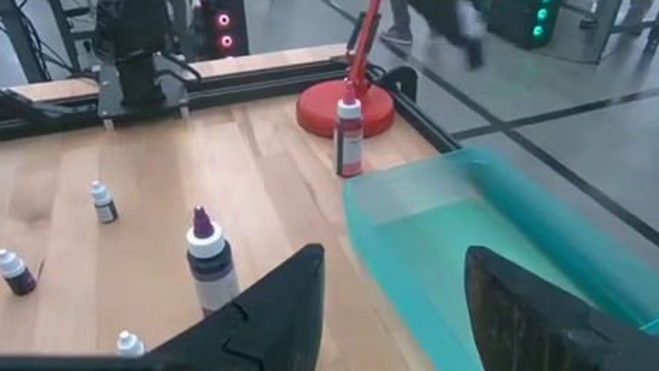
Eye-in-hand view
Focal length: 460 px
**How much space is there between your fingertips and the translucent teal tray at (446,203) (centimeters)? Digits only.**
43.9

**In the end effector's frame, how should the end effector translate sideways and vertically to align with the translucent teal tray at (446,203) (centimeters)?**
9.9 to the right / 14.1 down

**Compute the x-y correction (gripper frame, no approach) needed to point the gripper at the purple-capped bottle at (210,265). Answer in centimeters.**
12.1 to the left / 12.1 down

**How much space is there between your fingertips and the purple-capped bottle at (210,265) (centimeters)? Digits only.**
27.9

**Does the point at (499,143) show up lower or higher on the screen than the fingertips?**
higher

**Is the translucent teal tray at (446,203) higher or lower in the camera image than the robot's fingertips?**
higher

